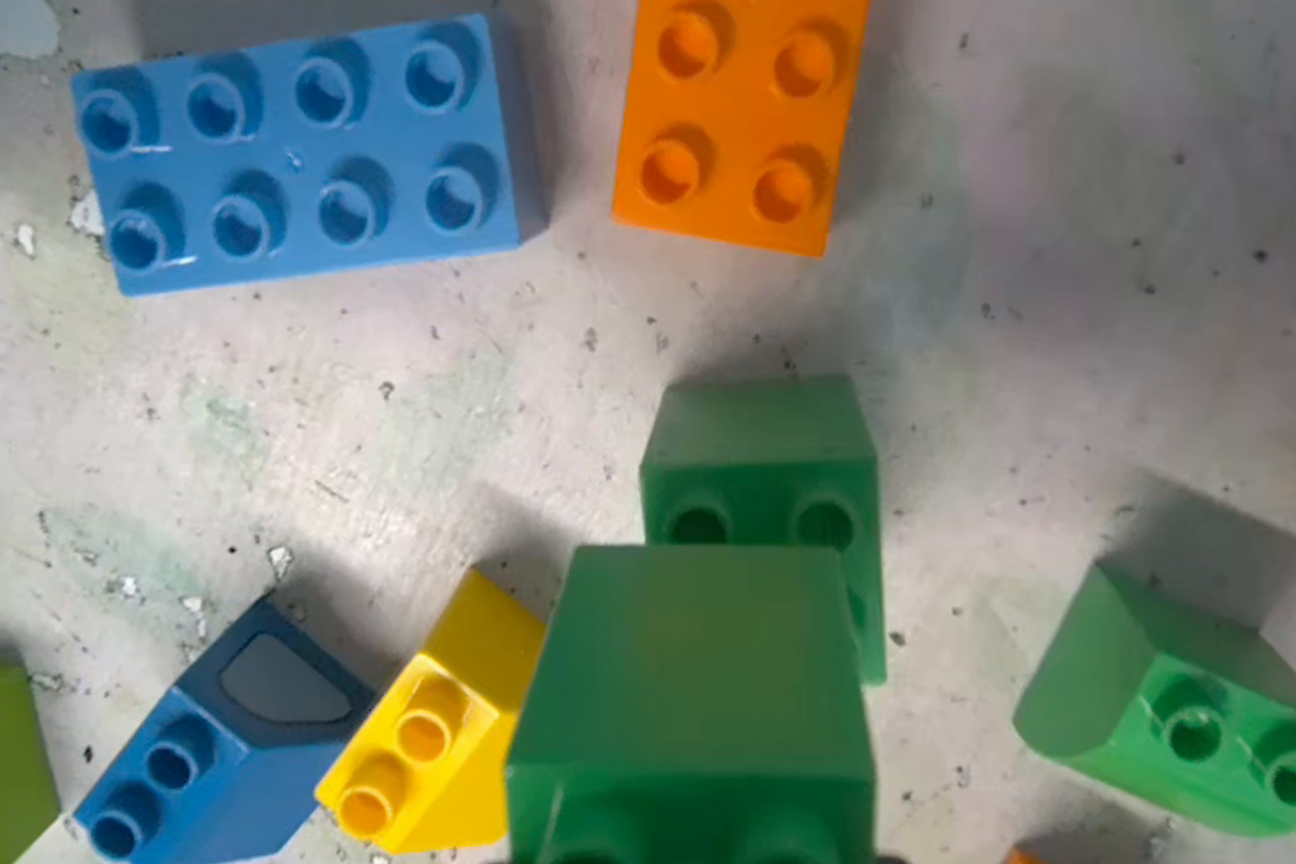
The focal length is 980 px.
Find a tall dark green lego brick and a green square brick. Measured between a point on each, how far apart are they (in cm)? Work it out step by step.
Tall dark green lego brick: pixel (689, 774), depth ≈ 7.9 cm
Green square brick: pixel (1163, 702), depth ≈ 14.2 cm
Gap in the image plane ≈ 7.2 cm
Depth gap = 14.2 - 7.9 = 6.3 cm
Total distance = sqrt(gap in the image plane^2 + depth gap^2) = sqrt(7.2^2 + 6.3^2) = 9.6 cm
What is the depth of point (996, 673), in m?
0.174
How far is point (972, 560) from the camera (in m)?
0.170
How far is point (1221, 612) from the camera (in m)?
0.169
